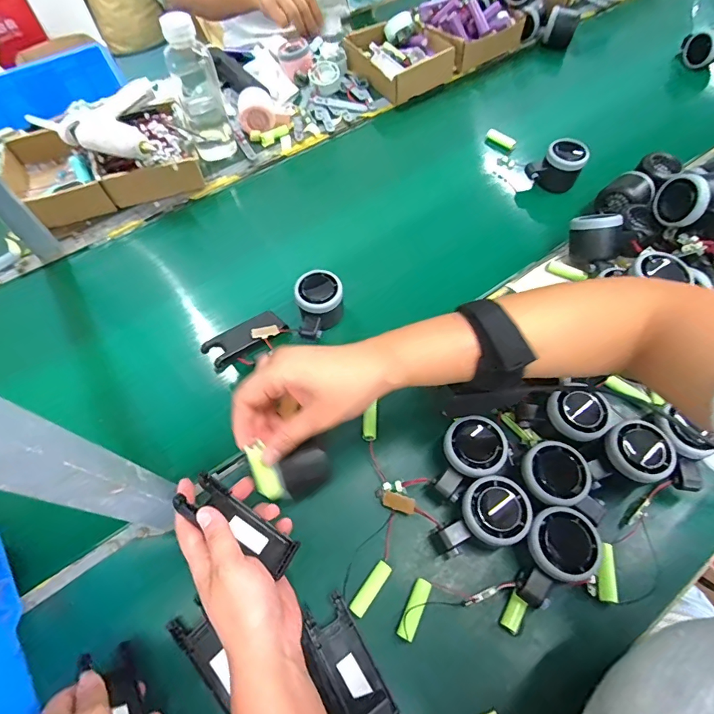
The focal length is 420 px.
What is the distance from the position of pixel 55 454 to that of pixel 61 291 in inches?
18.00

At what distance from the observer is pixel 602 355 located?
30.6cm

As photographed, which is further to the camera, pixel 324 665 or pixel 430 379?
pixel 324 665

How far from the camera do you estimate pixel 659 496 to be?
1.433 ft

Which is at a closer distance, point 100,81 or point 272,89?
point 272,89

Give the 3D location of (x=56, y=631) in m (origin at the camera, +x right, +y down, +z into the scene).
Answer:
(-0.274, 0.251, 0.382)

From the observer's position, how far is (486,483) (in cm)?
37.9

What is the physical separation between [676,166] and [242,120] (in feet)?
2.19

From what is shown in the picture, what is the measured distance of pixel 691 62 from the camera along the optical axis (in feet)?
2.92

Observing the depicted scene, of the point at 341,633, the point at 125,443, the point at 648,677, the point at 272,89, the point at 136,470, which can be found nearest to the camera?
the point at 648,677

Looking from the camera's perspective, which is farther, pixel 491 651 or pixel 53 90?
pixel 53 90

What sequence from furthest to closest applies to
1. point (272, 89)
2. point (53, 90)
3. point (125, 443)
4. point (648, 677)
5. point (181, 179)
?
1. point (53, 90)
2. point (272, 89)
3. point (181, 179)
4. point (125, 443)
5. point (648, 677)

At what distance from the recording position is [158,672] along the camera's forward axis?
0.36 m

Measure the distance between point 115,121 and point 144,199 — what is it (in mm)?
108

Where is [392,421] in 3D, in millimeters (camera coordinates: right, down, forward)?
(39, 71, 460)

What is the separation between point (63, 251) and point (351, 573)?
1.924ft

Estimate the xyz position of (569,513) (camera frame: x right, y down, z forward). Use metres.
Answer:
(0.186, 0.137, 0.365)

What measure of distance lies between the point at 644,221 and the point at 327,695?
625 mm

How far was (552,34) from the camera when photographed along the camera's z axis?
34.38 inches

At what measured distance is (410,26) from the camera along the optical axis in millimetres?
828

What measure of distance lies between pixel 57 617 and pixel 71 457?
252 mm

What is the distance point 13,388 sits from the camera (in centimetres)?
53.4

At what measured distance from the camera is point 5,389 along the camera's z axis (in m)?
0.53
